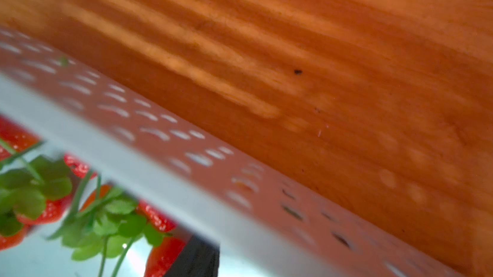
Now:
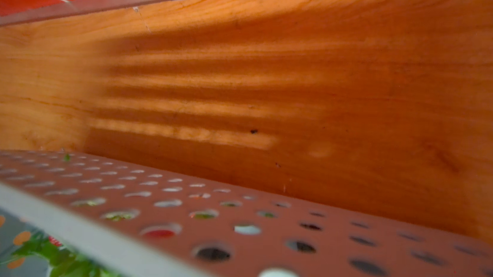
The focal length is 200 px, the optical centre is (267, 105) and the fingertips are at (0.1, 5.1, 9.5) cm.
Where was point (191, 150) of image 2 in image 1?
[215, 73]
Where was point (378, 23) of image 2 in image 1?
[441, 5]
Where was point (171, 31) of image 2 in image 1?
out of view
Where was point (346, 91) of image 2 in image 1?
[398, 59]
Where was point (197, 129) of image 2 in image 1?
[227, 51]
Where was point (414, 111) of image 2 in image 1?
[448, 92]
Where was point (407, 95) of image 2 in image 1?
[447, 77]
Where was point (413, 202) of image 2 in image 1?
[428, 162]
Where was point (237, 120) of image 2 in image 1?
[279, 55]
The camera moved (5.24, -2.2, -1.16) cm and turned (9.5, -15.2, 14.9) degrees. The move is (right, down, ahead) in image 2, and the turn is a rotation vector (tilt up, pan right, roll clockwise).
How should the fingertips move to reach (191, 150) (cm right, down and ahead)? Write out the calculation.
Match in image 1: (215, 73)
Lens distortion: small
Corrected for the turn = (215, 73) rotated by (-9.5, 15.2, -14.9) degrees = (267, 114)
Parallax in x = 267 - 191 = 76 px
Pixels from centre = 267 - 267 = 0 px
Depth = (focal length * move right - pixels from centre * move ahead) / parallax = (200 * 5.24 - 0 * (-1.16)) / 76 = (1048 - 0) / 76 = 1048 / 76 = 13.8 cm
Right of the camera ~ -5.2 cm
Down from the camera ~ 2.9 cm
Offset = (right, down, depth) - fingertips = (-5.2, 2.9, 13.8) - (0.1, 5.1, 9.5) = (-5.3, -2.2, 4.3) cm
Would closing now pinch that exact spot? no
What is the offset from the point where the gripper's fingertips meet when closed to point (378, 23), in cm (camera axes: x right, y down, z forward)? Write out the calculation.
Match in image 1: (441, 5)
Lens distortion: small
Corrected for the turn = (441, 5) rotated by (-9.5, 15.2, -14.9) degrees = (498, -34)
Parallax in x = 498 - 378 = 120 px
Pixels from centre = 498 - 267 = 231 px
Depth = (focal length * move right - pixels from centre * move ahead) / parallax = (200 * 5.24 - 231 * (-1.16)) / 120 = (1048 - (-267.96)) / 120 = 1315.96 / 120 = 11.0 cm
Right of the camera ~ 6.1 cm
Down from the camera ~ -4.2 cm
Offset = (right, down, depth) - fingertips = (6.1, -4.2, 11.0) - (0.1, 5.1, 9.5) = (6.0, -9.3, 1.5) cm
Would closing now pinch that exact spot? no
